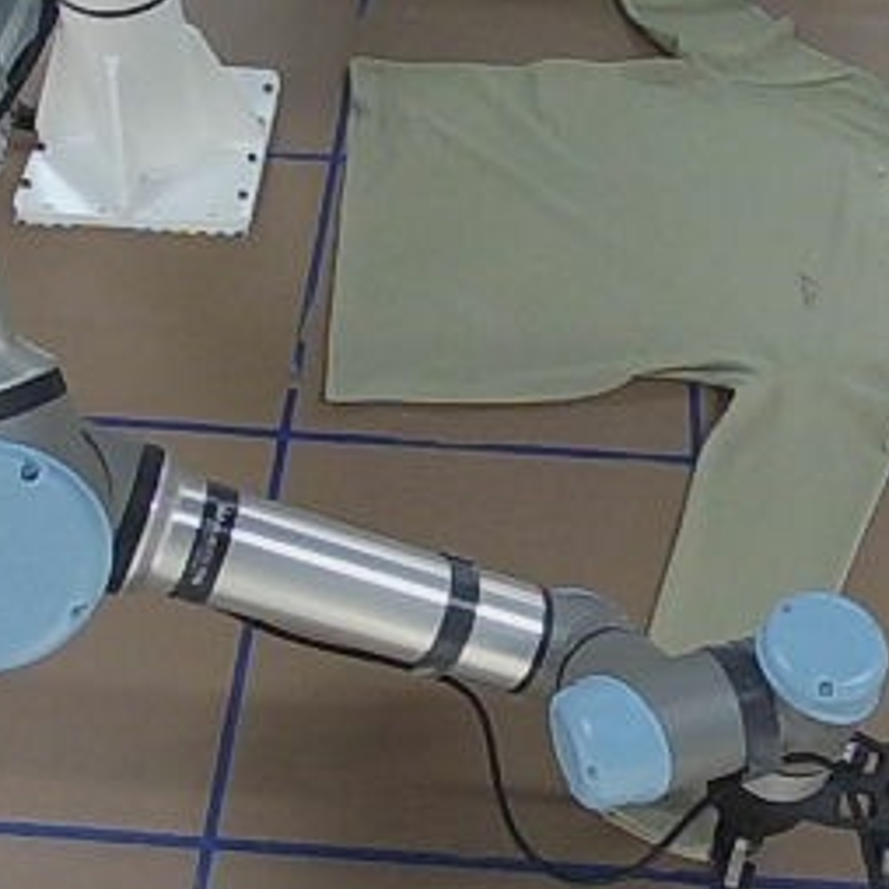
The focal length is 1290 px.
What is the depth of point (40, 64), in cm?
139.6
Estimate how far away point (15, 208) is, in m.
1.416
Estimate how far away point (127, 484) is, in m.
0.756
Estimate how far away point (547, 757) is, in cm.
106.2
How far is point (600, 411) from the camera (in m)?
1.269
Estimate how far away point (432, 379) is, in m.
1.287
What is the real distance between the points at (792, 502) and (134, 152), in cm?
77.8
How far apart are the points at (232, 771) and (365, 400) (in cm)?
39.2
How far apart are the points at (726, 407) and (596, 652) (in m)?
0.514
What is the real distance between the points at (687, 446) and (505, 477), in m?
0.181
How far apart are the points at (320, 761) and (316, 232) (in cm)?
61.2
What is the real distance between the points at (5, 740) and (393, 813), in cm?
32.9
